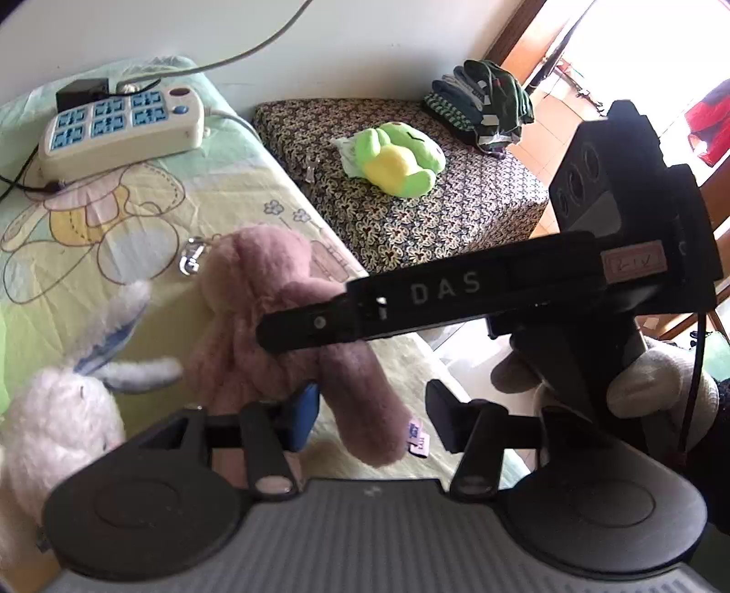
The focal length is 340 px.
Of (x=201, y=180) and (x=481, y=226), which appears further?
(x=481, y=226)

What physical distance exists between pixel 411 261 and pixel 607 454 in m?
0.43

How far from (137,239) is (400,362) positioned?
0.686 feet

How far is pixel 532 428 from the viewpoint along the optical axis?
0.09 metres

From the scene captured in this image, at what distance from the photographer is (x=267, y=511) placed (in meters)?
0.05

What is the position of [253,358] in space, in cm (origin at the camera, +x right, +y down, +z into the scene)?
(-5.8, 2.6, 15.1)

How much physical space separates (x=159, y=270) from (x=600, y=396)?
256 mm

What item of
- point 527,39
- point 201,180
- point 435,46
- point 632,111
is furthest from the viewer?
point 527,39

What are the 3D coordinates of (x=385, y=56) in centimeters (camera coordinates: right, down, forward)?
(2.2, -58.8, 64.9)

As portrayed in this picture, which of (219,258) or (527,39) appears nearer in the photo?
(219,258)

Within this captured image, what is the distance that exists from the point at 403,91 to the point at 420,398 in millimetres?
874

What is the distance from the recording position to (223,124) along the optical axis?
11.54 inches

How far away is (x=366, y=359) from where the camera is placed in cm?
14.7

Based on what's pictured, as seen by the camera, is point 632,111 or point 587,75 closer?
point 632,111

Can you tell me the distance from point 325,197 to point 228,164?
0.24m

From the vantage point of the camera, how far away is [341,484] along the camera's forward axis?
2.39 inches

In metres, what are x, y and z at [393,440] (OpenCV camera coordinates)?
(0.008, 0.060, 0.141)

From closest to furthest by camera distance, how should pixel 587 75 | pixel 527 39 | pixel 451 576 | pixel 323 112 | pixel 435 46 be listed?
pixel 451 576, pixel 323 112, pixel 435 46, pixel 527 39, pixel 587 75

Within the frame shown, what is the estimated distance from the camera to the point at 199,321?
7.41 inches

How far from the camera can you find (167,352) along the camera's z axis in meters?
0.17

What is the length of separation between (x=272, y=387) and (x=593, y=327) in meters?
0.14

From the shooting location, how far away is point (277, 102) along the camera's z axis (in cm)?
58.6

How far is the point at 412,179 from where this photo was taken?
51.0 cm
